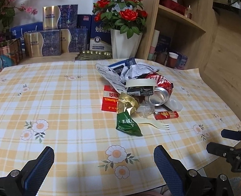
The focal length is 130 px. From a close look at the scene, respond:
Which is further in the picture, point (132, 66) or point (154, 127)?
point (132, 66)

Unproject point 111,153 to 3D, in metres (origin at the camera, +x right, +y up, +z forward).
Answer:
(-0.015, -0.102, 0.219)

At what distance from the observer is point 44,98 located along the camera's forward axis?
303 millimetres

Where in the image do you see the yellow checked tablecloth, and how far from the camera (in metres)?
(62,107), 0.289 metres

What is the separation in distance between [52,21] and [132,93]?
0.680 metres

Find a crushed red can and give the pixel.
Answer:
[160, 92]

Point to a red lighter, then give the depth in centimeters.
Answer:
[165, 115], 32.9 centimeters

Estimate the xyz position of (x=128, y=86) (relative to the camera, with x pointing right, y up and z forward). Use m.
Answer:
(0.020, 0.029, 0.311)

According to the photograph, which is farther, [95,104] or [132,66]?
[132,66]

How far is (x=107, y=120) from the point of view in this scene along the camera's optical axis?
0.941 ft

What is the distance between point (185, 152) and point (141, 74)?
255mm

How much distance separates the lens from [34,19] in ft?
2.095

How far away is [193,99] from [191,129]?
0.208m

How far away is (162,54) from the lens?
77.5cm

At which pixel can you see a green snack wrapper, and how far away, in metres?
[127, 123], 0.260 metres

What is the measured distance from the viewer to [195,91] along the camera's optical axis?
555 millimetres

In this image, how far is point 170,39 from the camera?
92.3cm

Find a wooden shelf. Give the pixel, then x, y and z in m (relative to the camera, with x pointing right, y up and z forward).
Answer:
[182,19], at (0.389, 0.480, 0.592)

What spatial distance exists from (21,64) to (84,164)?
688mm

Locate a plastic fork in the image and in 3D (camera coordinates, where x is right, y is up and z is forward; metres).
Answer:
(157, 125), at (0.094, -0.066, 0.304)

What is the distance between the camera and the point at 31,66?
454mm

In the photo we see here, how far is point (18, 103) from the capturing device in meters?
0.265

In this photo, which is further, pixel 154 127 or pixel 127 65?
pixel 127 65
